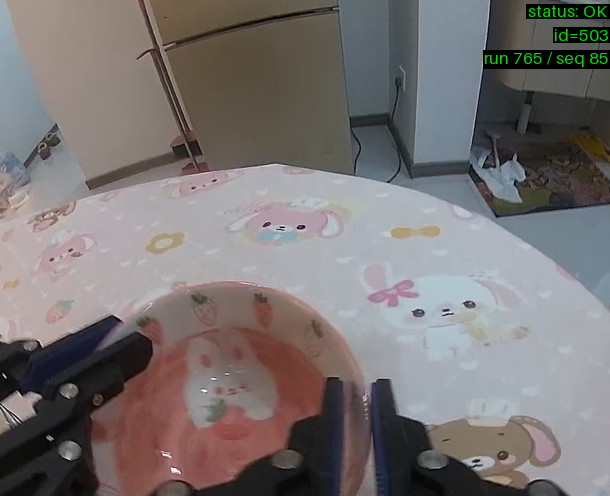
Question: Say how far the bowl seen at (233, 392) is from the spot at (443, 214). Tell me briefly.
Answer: Roughly 7.7 inches in a straight line.

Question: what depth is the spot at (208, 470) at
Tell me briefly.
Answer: Close to 5.7 inches.

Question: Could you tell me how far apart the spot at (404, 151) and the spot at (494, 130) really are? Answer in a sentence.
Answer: It's about 22.2 inches.

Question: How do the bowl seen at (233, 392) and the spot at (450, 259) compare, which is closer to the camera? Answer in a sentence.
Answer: The closer one is the bowl seen at (233, 392).

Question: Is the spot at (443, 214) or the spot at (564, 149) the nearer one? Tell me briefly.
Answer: the spot at (443, 214)

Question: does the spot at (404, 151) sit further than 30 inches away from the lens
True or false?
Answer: true

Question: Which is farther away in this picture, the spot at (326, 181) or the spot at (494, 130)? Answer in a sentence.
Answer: The spot at (494, 130) sits farther back.

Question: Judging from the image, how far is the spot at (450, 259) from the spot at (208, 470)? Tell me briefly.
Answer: Roughly 7.7 inches.

